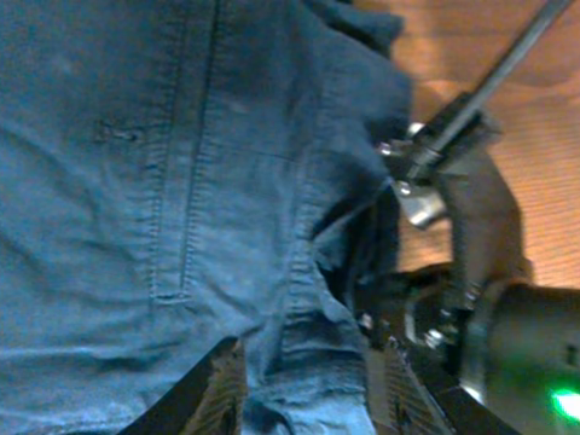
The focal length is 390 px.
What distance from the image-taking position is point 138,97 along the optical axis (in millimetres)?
203

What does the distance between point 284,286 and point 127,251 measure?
8.7cm

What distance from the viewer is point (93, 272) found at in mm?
207

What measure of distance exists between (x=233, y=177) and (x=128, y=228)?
6.0cm

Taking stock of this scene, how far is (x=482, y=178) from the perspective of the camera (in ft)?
0.518

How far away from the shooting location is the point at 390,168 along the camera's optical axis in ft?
0.566

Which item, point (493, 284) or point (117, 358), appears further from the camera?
point (117, 358)

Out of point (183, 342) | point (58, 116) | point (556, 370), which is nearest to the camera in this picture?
point (556, 370)

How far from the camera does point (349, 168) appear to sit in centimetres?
23.3

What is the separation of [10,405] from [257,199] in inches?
6.38

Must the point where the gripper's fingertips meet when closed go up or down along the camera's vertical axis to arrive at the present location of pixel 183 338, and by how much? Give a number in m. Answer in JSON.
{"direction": "down", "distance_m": 0.033}

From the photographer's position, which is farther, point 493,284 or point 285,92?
point 285,92

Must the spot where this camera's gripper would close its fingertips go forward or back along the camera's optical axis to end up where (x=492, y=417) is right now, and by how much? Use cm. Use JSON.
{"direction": "back", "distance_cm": 3.9}

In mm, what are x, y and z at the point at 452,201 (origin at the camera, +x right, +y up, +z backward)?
(64, 6, -150)

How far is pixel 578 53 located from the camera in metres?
0.263

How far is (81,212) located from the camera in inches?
7.97

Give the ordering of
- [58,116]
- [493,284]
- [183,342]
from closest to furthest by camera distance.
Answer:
[493,284] → [58,116] → [183,342]

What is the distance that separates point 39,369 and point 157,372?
0.187ft

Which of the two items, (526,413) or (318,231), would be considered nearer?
(526,413)

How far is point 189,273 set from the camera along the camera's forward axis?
21.8 centimetres

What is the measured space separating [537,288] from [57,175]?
217 millimetres

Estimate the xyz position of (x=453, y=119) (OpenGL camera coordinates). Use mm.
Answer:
(68, 41, -157)

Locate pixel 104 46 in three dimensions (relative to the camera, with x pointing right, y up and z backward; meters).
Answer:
(-0.090, 0.083, -0.197)

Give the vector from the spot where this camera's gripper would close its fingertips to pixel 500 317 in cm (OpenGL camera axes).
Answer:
(6.8, -0.1, -3.6)

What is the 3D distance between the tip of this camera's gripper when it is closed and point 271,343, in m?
0.143

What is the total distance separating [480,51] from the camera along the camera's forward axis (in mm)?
245

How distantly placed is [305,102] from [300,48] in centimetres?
2.9
